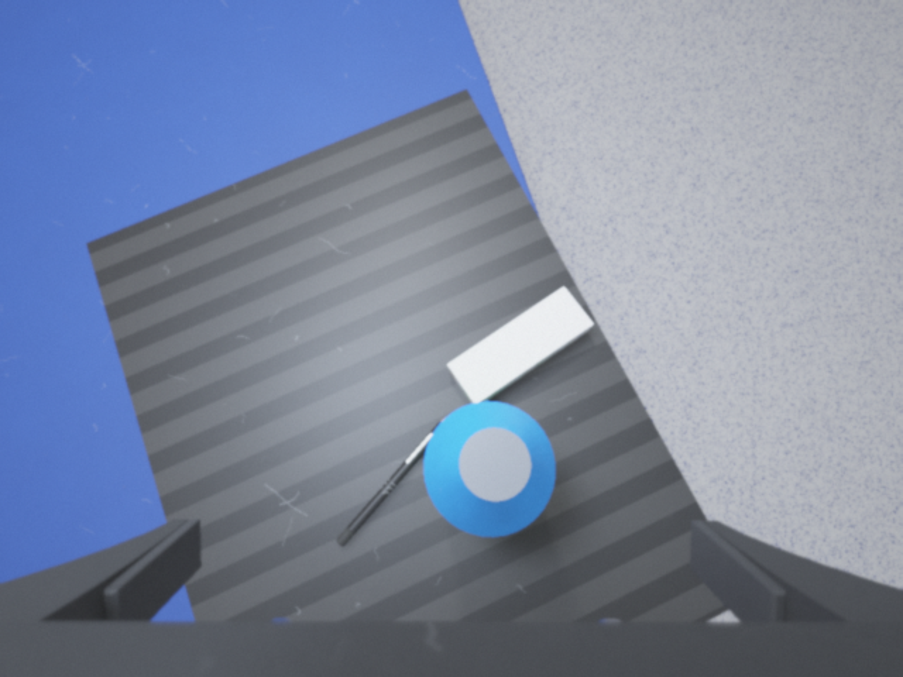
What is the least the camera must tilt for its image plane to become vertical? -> 75 deg
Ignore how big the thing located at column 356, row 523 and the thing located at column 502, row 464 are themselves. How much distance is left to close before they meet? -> 0.3 inches
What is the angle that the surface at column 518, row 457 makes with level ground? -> 0 deg
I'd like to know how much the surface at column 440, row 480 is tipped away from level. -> 61 deg
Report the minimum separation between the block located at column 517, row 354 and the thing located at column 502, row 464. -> 0.6 inches
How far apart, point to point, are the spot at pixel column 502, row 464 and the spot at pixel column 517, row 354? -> 7.7 inches
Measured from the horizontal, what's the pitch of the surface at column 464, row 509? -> 61 deg
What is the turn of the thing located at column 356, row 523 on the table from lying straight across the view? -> 49 deg
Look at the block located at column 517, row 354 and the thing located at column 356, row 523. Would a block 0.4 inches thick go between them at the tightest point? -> Yes
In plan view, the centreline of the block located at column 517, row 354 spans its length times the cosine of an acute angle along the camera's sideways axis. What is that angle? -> 34 deg
